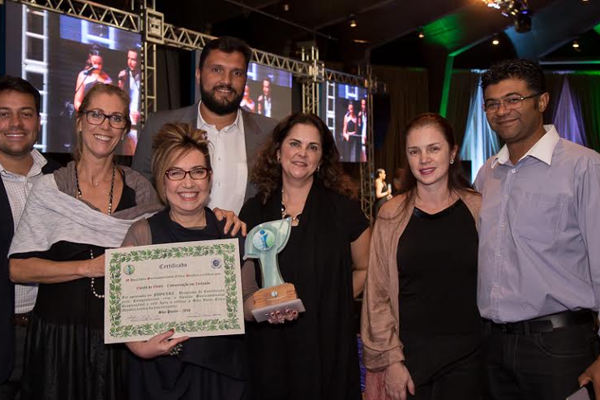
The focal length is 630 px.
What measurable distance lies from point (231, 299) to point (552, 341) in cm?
120

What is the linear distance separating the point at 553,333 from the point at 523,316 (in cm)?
12

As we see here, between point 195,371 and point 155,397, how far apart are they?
16 centimetres

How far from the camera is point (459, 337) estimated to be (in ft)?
7.93

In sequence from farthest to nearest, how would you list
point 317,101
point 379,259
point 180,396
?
point 317,101
point 379,259
point 180,396

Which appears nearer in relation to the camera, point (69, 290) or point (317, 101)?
point (69, 290)

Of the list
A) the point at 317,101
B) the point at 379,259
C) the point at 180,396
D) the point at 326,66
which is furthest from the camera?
the point at 326,66

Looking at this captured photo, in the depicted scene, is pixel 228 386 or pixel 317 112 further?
pixel 317 112

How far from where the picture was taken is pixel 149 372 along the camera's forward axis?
2088 millimetres

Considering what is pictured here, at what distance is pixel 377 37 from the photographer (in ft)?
45.4

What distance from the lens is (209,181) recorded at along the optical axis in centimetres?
219

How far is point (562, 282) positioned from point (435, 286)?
45 centimetres

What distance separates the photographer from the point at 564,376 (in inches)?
91.9

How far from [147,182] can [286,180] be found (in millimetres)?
573

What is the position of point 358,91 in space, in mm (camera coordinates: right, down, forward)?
(1213, -2250, 13118)

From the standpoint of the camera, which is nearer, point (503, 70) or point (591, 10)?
point (503, 70)

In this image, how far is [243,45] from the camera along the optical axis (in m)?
3.05

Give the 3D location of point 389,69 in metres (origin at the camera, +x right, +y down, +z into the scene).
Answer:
(2.26, -3.30, 16.03)

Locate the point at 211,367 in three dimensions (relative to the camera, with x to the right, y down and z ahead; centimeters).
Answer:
(-29, 55, 209)

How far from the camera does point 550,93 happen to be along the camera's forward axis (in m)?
17.2

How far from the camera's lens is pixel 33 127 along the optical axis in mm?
2429

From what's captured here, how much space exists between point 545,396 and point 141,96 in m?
6.65

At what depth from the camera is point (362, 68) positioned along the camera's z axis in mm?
13953
